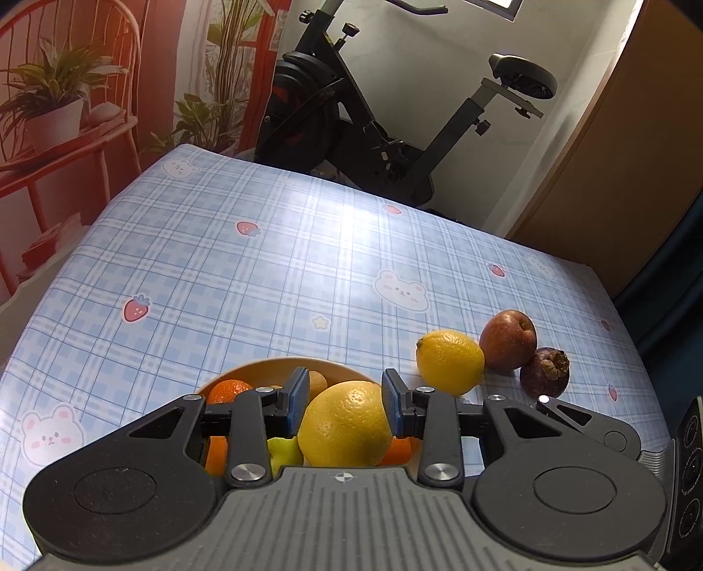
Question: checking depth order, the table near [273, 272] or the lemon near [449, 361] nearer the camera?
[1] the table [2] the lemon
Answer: [2]

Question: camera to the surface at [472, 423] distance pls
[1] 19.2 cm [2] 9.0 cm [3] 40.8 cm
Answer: [2]

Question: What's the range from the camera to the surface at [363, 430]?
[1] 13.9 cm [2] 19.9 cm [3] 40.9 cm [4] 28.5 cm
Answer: [1]

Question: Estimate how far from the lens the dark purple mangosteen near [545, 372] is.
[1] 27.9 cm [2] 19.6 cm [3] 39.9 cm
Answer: [1]

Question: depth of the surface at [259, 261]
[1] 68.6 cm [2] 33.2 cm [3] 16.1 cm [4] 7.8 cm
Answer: [2]

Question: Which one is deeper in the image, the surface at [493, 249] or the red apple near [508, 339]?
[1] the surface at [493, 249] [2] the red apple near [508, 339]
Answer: [1]

